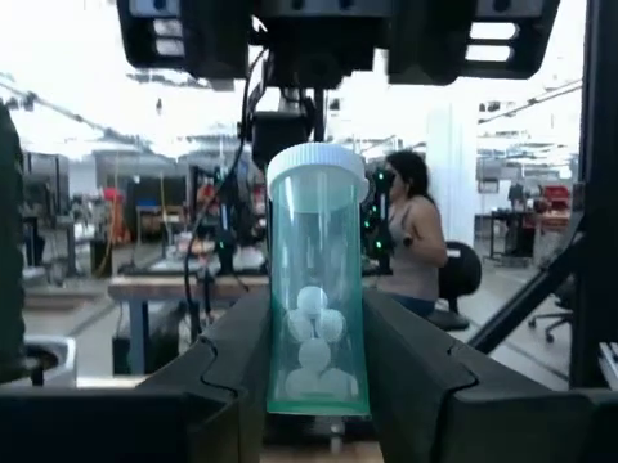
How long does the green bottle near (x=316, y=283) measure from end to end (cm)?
Approx. 6.5 cm.
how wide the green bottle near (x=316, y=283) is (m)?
Approx. 0.022 m.
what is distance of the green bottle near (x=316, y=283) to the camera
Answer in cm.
Approx. 9.9 cm.
